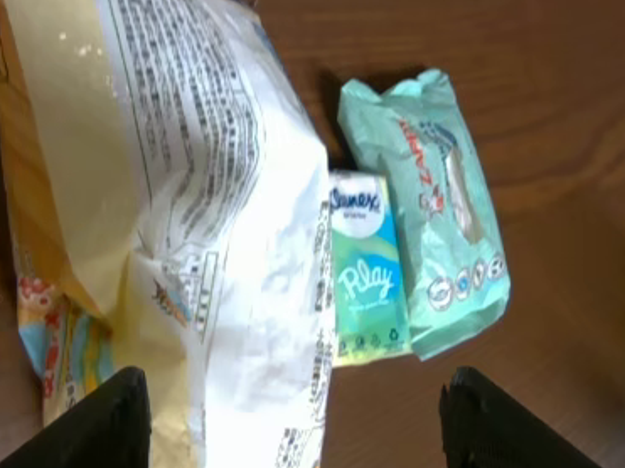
Q1. Sweeping your eyes across from the right edge, would the wipes pack @ [440, 221] be seen after or before the midpoint?
A1. Before

Q2. From which side should air be blown at the bag @ [170, 204] to move it toward the photo's middle, left or right?
A2. Left

Q3. Scanning the image from left to right, would you reach the wipes pack @ [440, 221] after or before the gripper?
A3. After

Q4. For someone facing the lens head-on, which arm, right or left, could reach the bag @ [170, 204] without crossing their body?
A4. Right

